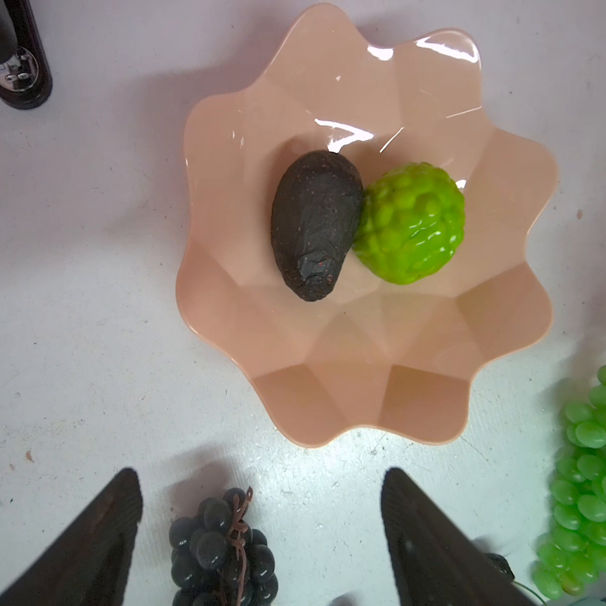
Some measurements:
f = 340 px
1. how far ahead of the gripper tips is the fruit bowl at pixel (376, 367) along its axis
Looks like 137 millimetres.
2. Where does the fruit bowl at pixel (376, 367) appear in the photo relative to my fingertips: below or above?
In the photo, the fruit bowl at pixel (376, 367) is above the fingertips.
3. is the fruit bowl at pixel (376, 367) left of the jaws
No.
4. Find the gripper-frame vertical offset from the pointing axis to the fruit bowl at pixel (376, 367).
It's 65 millimetres down in the gripper's frame.
